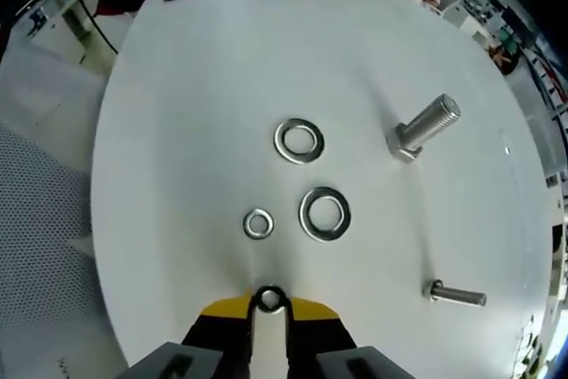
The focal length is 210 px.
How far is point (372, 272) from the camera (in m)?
0.12
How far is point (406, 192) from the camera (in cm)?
13.3
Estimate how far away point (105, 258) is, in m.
0.12
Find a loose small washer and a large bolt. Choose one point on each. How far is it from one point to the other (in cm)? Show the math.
Loose small washer: pixel (257, 223), depth ≈ 13.0 cm
Large bolt: pixel (424, 127), depth ≈ 10.2 cm
Gap across the image ≈ 13.0 cm
Depth gap = 13.0 - 10.2 = 2.8 cm
Distance = √(gap across the image² + depth gap²) = √(13.0² + 2.8²) = 13.3 cm
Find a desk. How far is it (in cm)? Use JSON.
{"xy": [185, 86], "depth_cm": 14.9}
